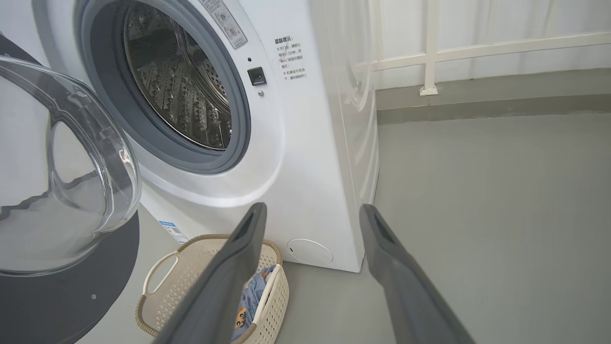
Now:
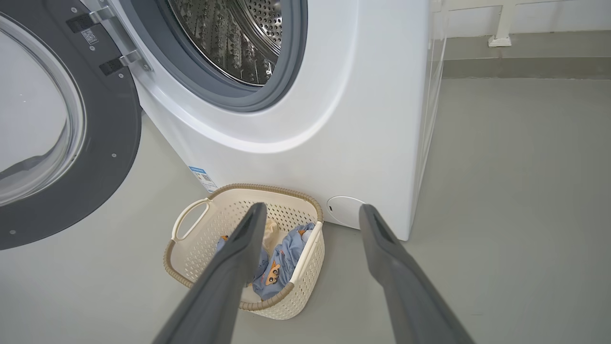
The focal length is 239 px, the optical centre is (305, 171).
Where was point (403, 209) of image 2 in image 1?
[349, 246]
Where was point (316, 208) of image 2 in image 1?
[276, 251]
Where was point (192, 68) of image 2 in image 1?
[162, 137]
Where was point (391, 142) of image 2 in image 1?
[327, 193]
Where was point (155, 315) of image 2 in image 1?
out of view
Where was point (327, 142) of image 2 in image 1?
[279, 195]
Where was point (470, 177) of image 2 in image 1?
[411, 210]
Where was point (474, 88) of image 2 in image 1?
[413, 130]
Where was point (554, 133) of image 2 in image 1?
[476, 166]
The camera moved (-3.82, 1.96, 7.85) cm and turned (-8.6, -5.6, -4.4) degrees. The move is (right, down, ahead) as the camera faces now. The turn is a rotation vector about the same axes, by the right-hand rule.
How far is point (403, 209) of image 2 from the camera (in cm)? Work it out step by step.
Same point in image 1: (349, 246)
Lens distortion: small
With the camera's turn undone = (349, 246) rotated by (8.6, 5.6, 4.4) degrees = (367, 213)
Shift in x = 367 - 403 = -36 px
Pixels from centre = 367 - 305 = 62 px
Depth = (focal length * move right - pixels from centre * move ahead) / shift = (239 * (-3.82) - 62 * 7.85) / (-36) = (-912.98 - 486.7) / (-36) = -1399.68 / (-36) = 38.9 cm
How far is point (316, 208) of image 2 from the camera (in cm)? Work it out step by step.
Same point in image 1: (276, 251)
Lens distortion: small
With the camera's turn undone = (276, 251) rotated by (8.6, 5.6, 4.4) degrees = (296, 211)
Shift in x = 296 - 316 = -20 px
Pixels from centre = 296 - 305 = -9 px
Depth = (focal length * move right - pixels from centre * move ahead) / shift = (239 * (-3.82) - (-9) * 7.85) / (-20) = (-912.98 - (-70.65)) / (-20) = -842.33 / (-20) = 42.1 cm
